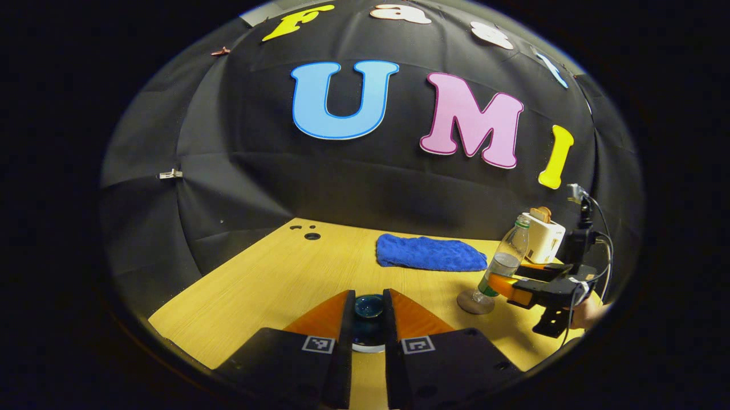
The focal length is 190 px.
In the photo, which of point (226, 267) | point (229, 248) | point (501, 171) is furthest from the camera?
point (229, 248)

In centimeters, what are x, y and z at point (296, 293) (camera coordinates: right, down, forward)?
(-14.0, 19.6, 31.9)

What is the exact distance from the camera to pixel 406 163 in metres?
0.534

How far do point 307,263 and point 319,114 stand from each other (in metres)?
0.499

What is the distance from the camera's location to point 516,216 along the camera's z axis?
547mm

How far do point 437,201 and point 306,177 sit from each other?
1.484 ft

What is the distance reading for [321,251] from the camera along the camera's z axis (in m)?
0.507

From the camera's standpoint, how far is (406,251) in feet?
1.590

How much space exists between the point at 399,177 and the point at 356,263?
31.9cm

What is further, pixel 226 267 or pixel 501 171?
pixel 501 171

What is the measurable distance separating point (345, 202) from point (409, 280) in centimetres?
35.6

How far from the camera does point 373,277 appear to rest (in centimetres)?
40.8

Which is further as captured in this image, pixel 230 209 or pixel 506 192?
pixel 230 209

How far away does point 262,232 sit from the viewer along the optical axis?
69.3 cm

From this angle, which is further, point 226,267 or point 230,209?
point 230,209

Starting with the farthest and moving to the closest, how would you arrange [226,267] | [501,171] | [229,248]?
[229,248], [501,171], [226,267]

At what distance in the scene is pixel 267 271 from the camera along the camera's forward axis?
0.372 m

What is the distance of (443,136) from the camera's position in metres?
0.478

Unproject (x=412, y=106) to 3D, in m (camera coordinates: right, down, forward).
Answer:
(0.141, -0.350, 0.456)

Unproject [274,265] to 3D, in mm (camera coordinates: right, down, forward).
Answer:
(-232, 162, 405)

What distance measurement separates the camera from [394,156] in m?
0.531

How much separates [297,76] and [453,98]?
0.515 m

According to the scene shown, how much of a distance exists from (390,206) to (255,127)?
0.600 metres
